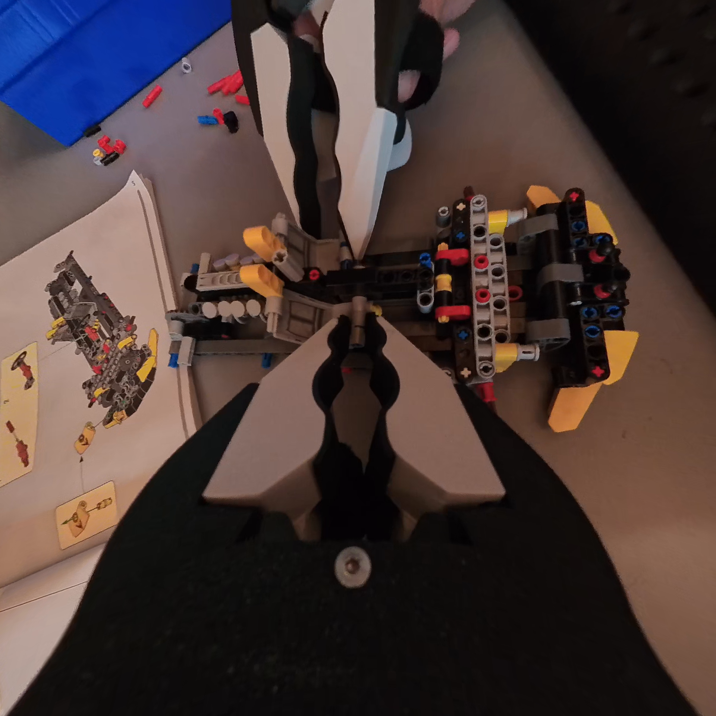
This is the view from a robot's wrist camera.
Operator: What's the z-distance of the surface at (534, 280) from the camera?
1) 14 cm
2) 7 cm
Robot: 1
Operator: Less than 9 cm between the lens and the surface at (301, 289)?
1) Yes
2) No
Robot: 2
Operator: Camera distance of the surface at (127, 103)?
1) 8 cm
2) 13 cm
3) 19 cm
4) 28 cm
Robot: 4
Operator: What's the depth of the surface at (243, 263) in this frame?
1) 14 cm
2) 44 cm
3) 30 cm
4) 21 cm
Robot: 1
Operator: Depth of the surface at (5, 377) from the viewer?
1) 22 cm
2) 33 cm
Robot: 1
